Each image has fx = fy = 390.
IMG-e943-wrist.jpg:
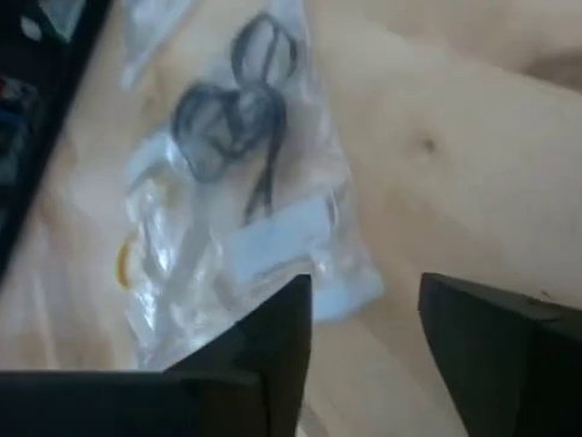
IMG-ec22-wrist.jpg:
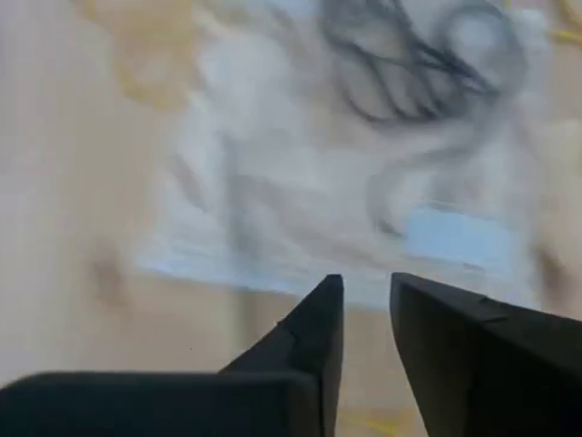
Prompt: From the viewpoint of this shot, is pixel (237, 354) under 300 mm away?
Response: Yep.

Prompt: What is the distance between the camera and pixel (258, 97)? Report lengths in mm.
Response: Approx. 181 mm.

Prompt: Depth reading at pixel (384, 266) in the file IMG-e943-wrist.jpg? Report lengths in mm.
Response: Approx. 121 mm.

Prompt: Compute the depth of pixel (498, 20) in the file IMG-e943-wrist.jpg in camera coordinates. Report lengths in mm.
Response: Approx. 109 mm.

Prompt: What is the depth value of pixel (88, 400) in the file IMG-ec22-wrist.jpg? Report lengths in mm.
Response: Approx. 38 mm.

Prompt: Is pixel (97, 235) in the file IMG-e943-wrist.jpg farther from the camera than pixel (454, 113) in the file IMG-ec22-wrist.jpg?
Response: Yep.

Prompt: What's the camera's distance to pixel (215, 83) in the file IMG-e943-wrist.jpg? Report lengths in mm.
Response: Approx. 216 mm.

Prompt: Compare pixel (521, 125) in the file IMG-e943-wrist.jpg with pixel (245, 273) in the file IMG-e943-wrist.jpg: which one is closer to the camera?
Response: Pixel (521, 125) in the file IMG-e943-wrist.jpg.

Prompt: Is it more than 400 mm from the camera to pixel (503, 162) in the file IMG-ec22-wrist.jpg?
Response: Nope.

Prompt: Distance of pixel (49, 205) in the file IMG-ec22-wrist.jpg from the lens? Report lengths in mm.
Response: Approx. 174 mm.

